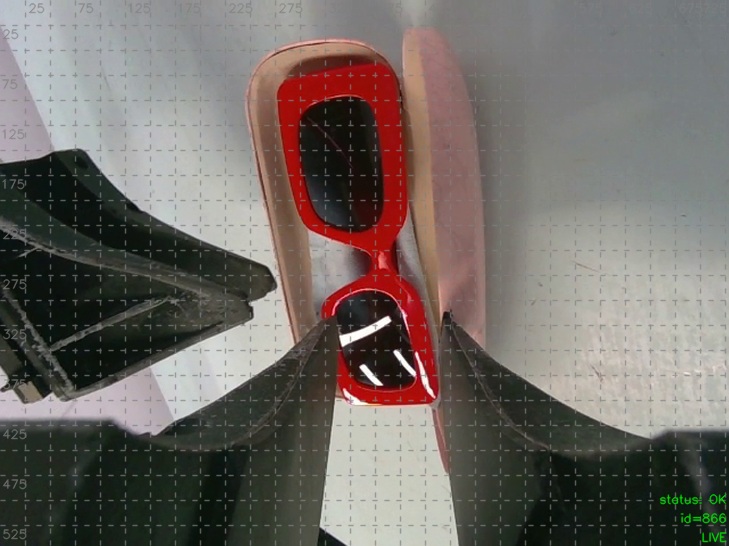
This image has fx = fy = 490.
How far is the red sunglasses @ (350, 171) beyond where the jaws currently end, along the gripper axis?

Roughly 51 mm ahead of the tips.

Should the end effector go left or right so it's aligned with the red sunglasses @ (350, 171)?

The answer is left.

